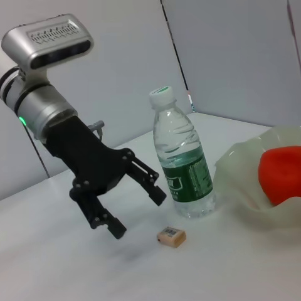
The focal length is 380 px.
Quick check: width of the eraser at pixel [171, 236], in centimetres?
2.4 centimetres
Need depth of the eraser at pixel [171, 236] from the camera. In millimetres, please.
473 millimetres
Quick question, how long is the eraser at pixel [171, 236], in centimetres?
3.5 centimetres
